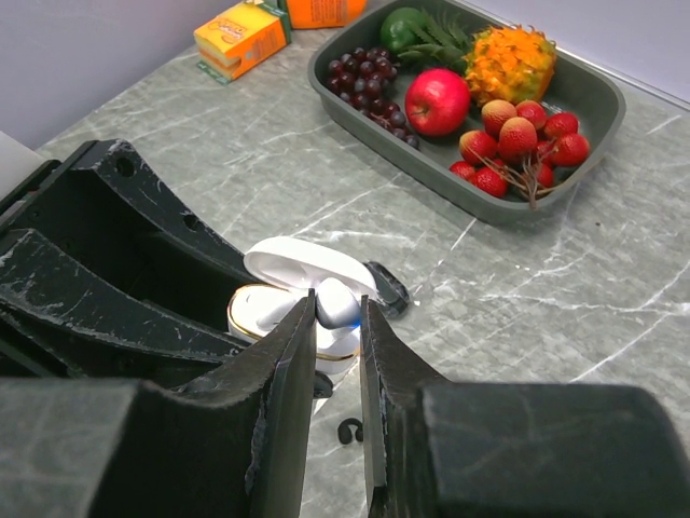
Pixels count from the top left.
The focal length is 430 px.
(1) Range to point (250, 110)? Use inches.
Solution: approx. 22.9 in
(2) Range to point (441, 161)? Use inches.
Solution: approx. 20.8 in
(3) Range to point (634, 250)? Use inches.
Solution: approx. 18.7 in
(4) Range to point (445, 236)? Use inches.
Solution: approx. 19.1 in
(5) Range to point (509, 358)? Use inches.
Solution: approx. 16.5 in
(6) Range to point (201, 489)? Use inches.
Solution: approx. 2.0 in
